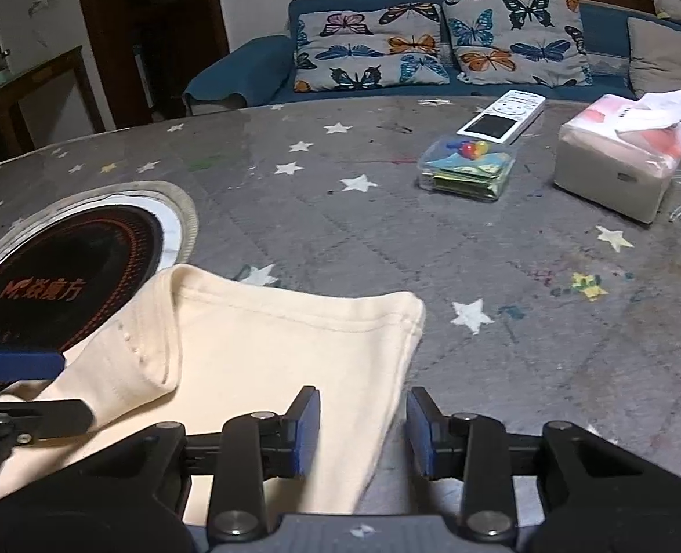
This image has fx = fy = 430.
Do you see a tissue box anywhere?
yes
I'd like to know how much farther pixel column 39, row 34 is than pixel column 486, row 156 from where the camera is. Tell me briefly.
About 1560 mm further away.
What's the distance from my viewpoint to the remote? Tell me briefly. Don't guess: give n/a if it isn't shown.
388 mm or so.
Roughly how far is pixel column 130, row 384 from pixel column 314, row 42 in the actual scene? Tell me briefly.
Just about 1786 mm.
